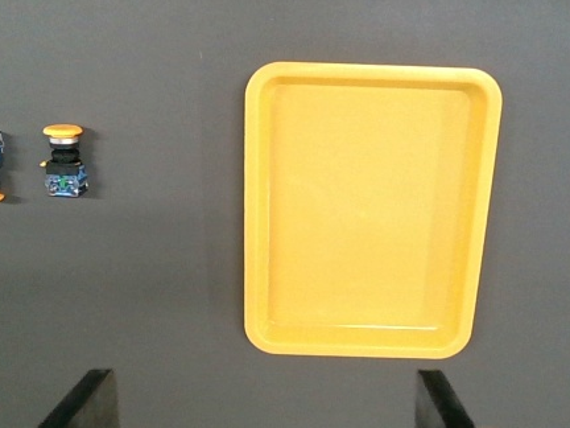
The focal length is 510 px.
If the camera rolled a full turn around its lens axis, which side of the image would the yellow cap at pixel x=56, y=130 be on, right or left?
left
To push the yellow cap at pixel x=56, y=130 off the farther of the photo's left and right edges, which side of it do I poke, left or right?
left
